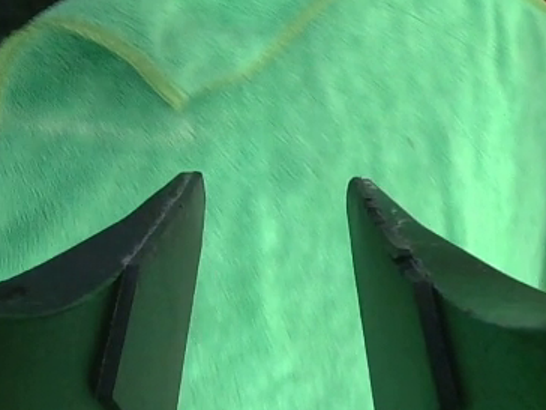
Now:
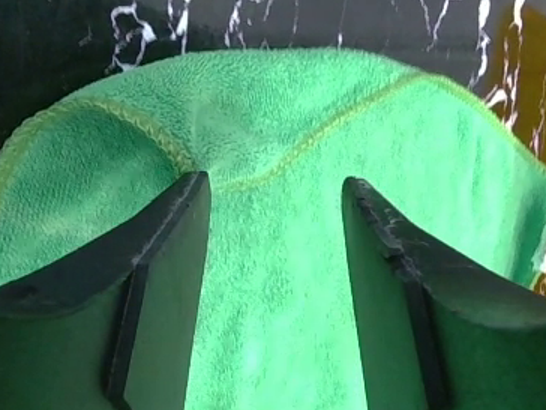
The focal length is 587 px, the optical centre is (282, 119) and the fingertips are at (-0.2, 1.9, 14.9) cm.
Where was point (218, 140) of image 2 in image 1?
[187, 44]
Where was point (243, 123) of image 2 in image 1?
[215, 23]
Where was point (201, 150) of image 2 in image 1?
[169, 57]
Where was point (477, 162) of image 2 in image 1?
[498, 31]
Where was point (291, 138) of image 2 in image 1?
[272, 29]
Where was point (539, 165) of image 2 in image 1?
out of view
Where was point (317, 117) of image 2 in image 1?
[296, 4]
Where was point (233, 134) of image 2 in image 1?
[203, 35]
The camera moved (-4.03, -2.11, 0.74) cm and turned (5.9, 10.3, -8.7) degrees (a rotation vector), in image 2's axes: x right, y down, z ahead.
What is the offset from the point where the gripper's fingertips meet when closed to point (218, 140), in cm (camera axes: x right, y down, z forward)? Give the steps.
Same point in image 1: (187, 44)
Lens distortion: small
Without the rotation = (187, 44) rotated by (-5.9, -10.3, 8.7) degrees = (85, 81)
Parallax in x = 85 - 218 = -133 px
Pixels from centre = 85 - 282 = -197 px
Depth = (focal length * move right - pixels from centre * move ahead) / parallax = (587 * (-4.03) - (-197) * 0.74) / (-133) = (-2365.61 - (-145.78)) / (-133) = -2219.83 / (-133) = 16.7 cm
Right of the camera = (x - centre x) * depth / focal length = (218 - 282) * 16.7 / 587 = -1.8 cm
Down from the camera = (y - centre y) * depth / focal length = (140 - 119) * 16.7 / 587 = 0.6 cm
Offset = (right, down, depth) - fingertips = (-1.8, 0.6, 16.7) - (-0.2, 1.9, 14.9) = (-1.6, -1.3, 1.8) cm
Between the fingers? no
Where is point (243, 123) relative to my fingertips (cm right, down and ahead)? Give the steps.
Same point in image 1: (215, 23)
Lens distortion: small
Without the rotation = (215, 23) rotated by (-5.9, -10.3, 8.7) degrees = (118, 65)
Parallax in x = 118 - 243 = -125 px
Pixels from centre = 118 - 282 = -164 px
Depth = (focal length * move right - pixels from centre * move ahead) / parallax = (587 * (-4.03) - (-164) * 0.74) / (-125) = (-2365.61 - (-121.36)) / (-125) = -2244.25 / (-125) = 18.0 cm
Right of the camera = (x - centre x) * depth / focal length = (243 - 282) * 18.0 / 587 = -1.2 cm
Down from the camera = (y - centre y) * depth / focal length = (123 - 119) * 18.0 / 587 = 0.1 cm
Offset = (right, down, depth) - fingertips = (-1.2, 0.1, 18.0) - (-0.2, 1.9, 14.9) = (-1.0, -1.8, 3.1) cm
Between the fingers? no
